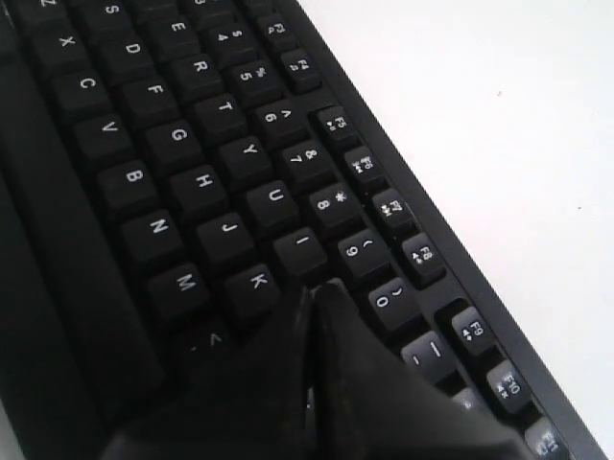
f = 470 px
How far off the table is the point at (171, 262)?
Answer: It's 2.0 centimeters up.
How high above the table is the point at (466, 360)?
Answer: It's 2.4 centimeters up.
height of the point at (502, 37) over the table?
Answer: It's 0.0 centimeters up.
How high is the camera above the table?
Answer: The camera is at 16.0 centimeters.
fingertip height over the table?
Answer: The tips are 4.2 centimeters up.
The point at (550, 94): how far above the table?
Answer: It's 0.0 centimeters up.
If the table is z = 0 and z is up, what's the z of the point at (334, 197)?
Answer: Its height is 2.4 centimeters.
